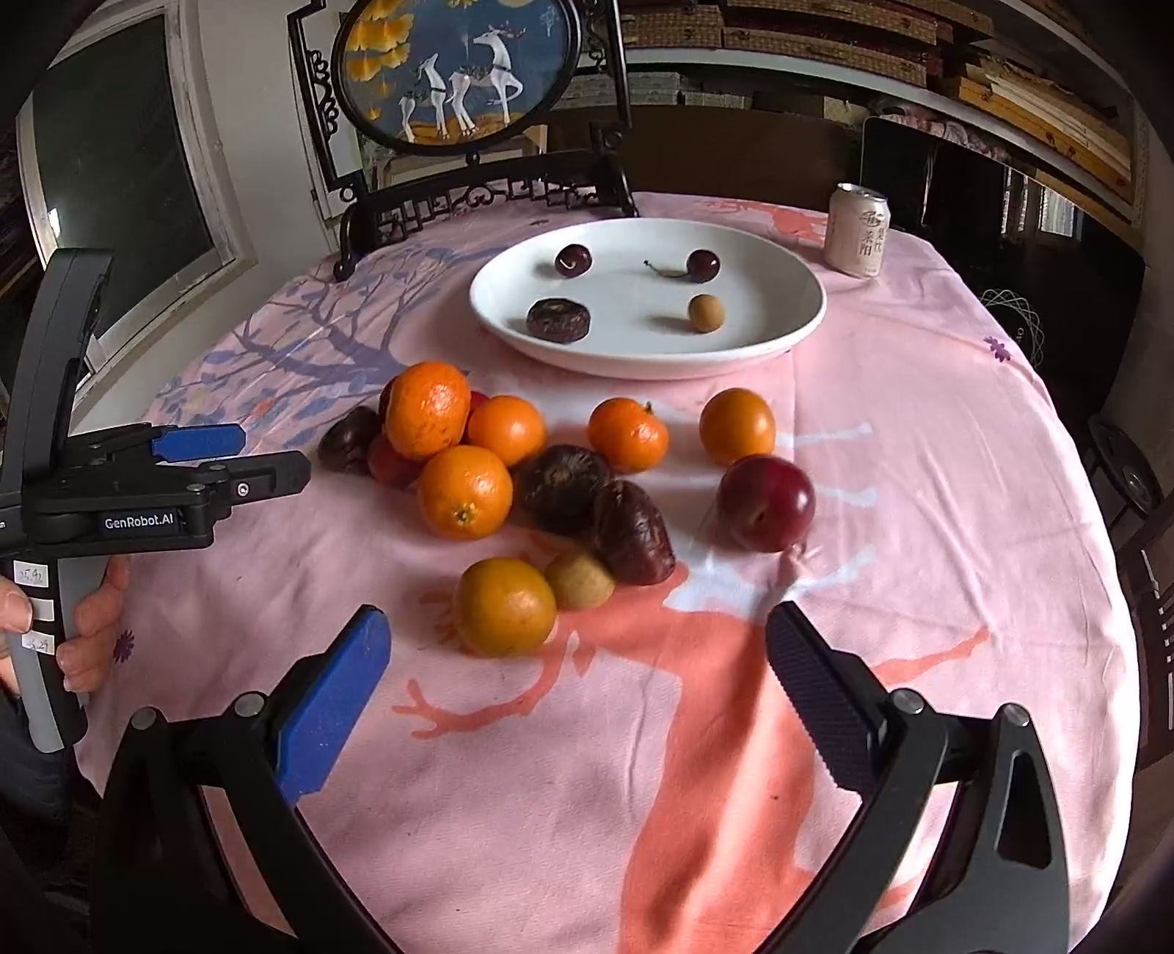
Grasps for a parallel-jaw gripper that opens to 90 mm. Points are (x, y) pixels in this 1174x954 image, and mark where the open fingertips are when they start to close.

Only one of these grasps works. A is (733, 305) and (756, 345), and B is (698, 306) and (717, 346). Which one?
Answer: B

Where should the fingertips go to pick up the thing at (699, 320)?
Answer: [[666, 324], [743, 325]]

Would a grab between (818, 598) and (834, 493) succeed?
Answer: No

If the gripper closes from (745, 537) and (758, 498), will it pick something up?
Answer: No

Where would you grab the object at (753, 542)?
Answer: [[691, 492], [827, 553]]

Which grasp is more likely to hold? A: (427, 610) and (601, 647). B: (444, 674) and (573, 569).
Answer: A

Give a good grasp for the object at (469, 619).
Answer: [[504, 551], [518, 704]]

